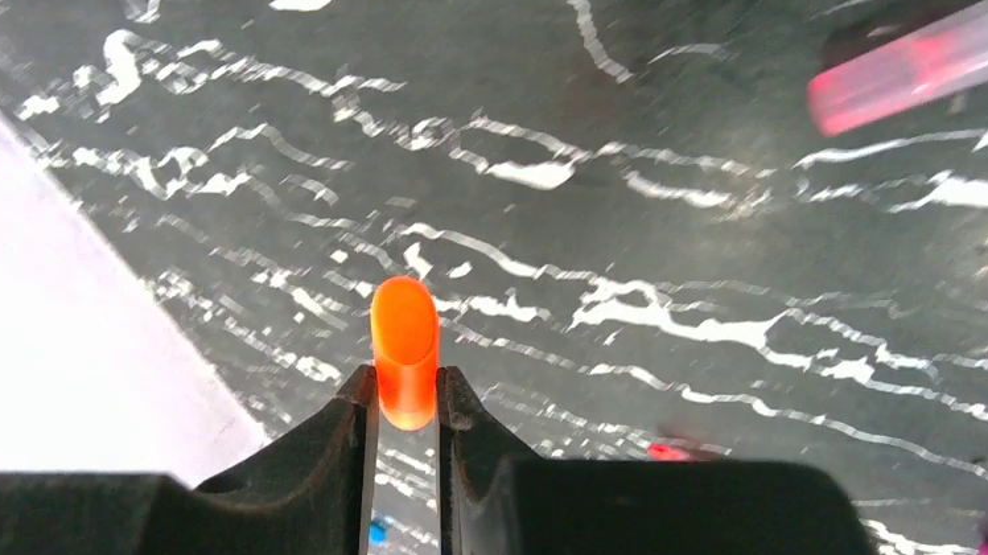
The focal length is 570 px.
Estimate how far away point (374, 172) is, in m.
0.209
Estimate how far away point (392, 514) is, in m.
0.604
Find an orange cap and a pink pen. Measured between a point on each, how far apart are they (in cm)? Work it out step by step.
Orange cap: pixel (402, 313), depth ≈ 13.0 cm
Pink pen: pixel (939, 61), depth ≈ 9.8 cm
Difference across the image ≈ 10.4 cm
Depth difference = 13.0 - 9.8 = 3.2 cm
Total distance = √(difference across the image² + depth difference²) = √(10.4² + 3.2²) = 10.9 cm
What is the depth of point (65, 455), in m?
0.454
